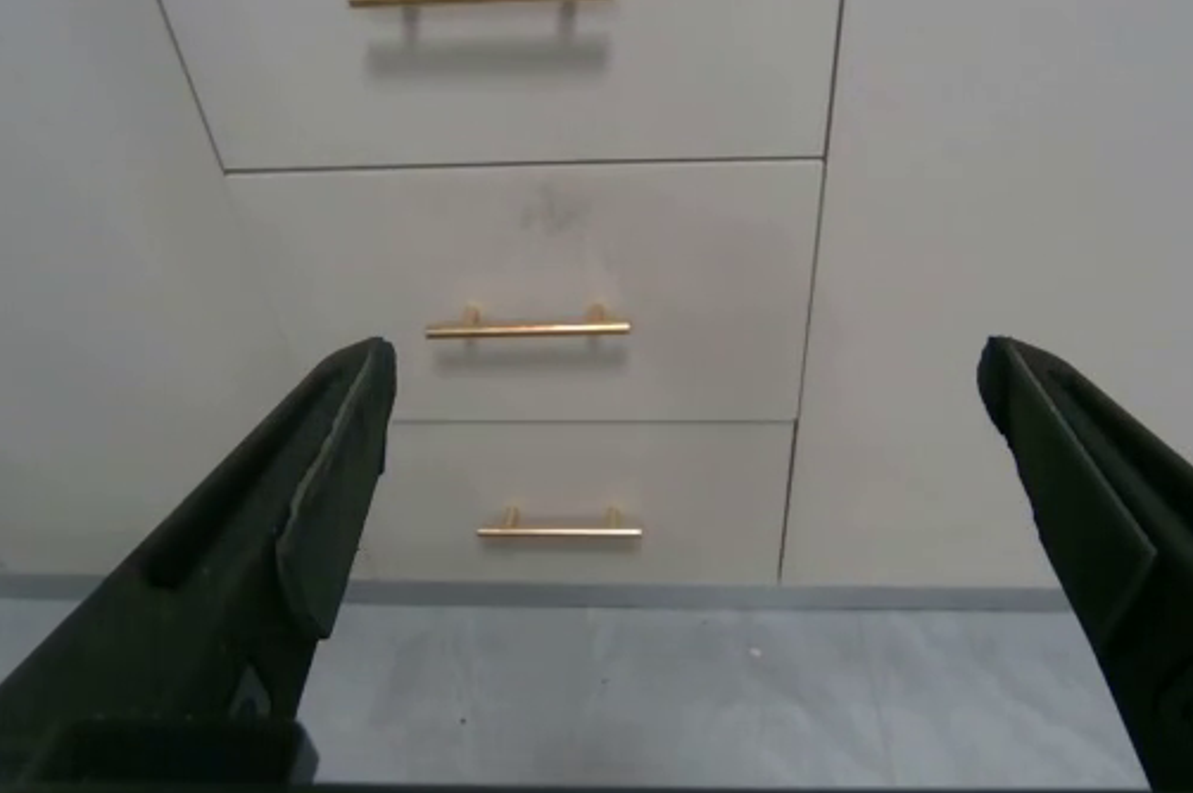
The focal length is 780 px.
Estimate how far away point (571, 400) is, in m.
0.614
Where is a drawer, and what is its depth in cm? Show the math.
Pixel: (673, 70)
Opposite edges: (186, 59), (830, 59)
Apparent size = 830 - 186 = 644 px
Actual size ≈ 38.8 cm
Distance = focal length * actual size / apparent size = 780 * 38.8 / 644 = 47.0 cm
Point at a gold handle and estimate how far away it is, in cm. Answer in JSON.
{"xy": [509, 530], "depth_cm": 67.5}
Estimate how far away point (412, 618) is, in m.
0.860
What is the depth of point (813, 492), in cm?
66.2
